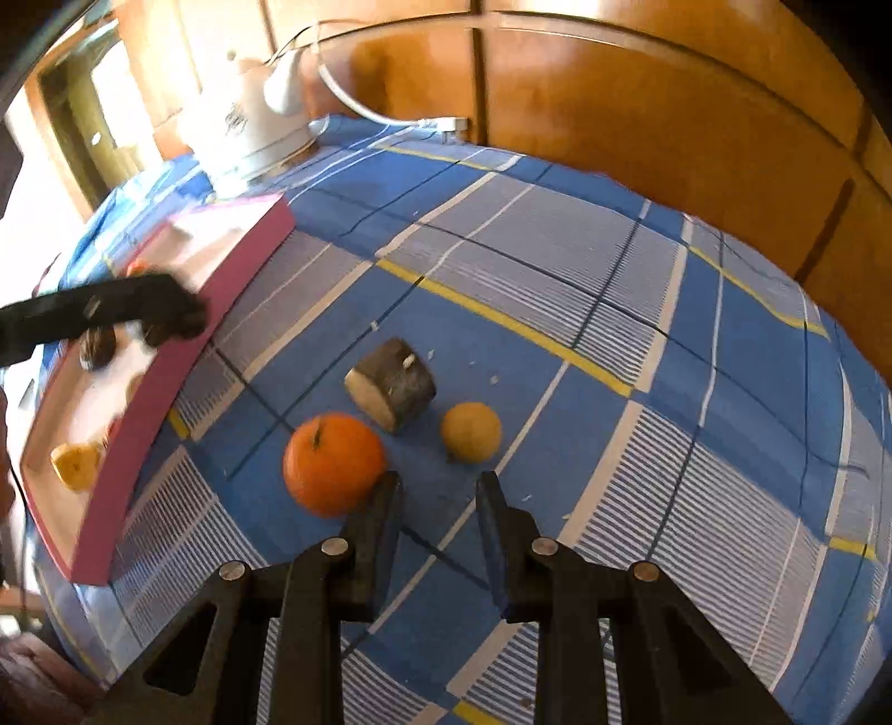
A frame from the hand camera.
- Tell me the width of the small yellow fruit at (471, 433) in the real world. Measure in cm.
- 2.4 cm
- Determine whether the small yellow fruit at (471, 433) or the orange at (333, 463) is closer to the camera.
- The orange
